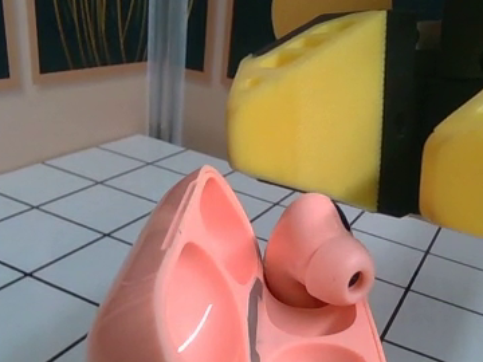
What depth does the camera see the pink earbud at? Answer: 3 inches
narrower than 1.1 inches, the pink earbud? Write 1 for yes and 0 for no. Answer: 1
